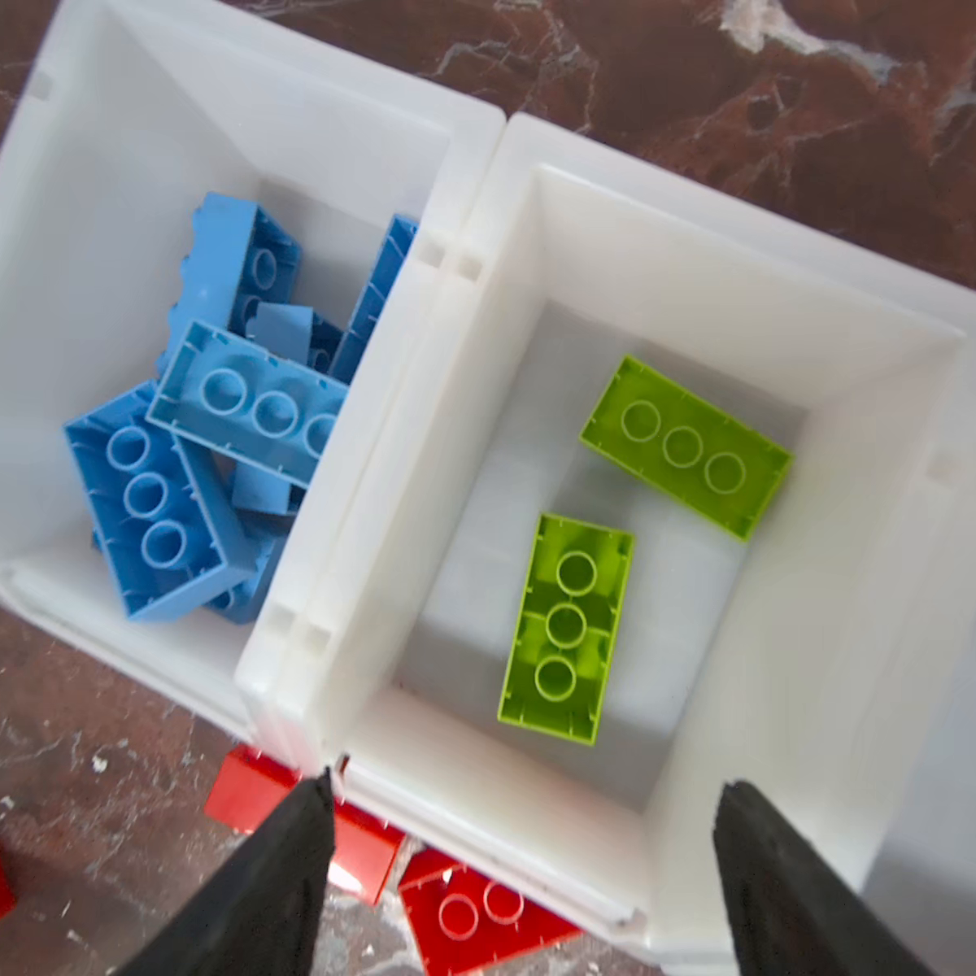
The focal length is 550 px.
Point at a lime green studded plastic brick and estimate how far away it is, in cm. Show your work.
Location: (577, 571)
Edges: (518, 619), (615, 638)
Apparent size = sqrt((615 - 518)**2 + (638 - 619)**2) = 99 px
True size ~ 3.2 cm
Distance = focal length * true size / apparent size = 550 * 3.2 / 99 = 17.8 cm
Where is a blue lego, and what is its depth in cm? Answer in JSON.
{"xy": [176, 546], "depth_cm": 17.3}
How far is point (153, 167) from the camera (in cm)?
16.9
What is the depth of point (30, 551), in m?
0.180
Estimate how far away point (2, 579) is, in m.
0.174
